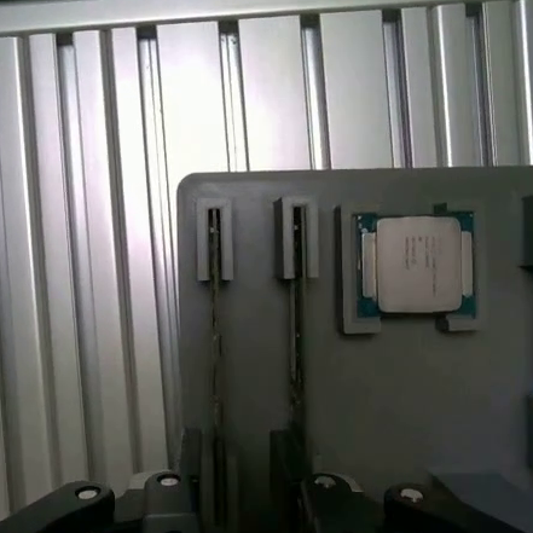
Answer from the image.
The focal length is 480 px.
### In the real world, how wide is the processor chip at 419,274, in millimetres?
38mm

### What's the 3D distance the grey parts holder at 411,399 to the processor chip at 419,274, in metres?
0.060m

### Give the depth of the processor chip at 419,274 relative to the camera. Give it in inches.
8.2in

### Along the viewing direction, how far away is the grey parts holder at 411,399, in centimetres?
22.2cm

